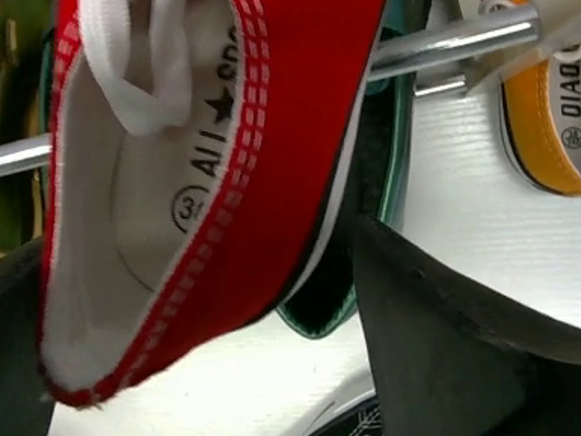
To centre the orange shoe seen at (575, 109) in the photo, should the orange shoe seen at (575, 109) be slid right or left, as seen from the camera?
Answer:
left
Turn the picture a quarter turn clockwise: would the red shoe seen at (207, 104) be below or above the orange shoe seen at (575, 109)?
Answer:
above
Starting at the camera, which would the arm touch after the longer straight move, the red shoe seen at (207, 104) or the orange shoe seen at (575, 109)?
Answer:
the orange shoe
In 'the orange shoe seen at (575, 109) is ___ the camera than the red shoe seen at (207, 104)', which phrase, farther from or closer to, would make the sentence wrong?
Answer:
closer to
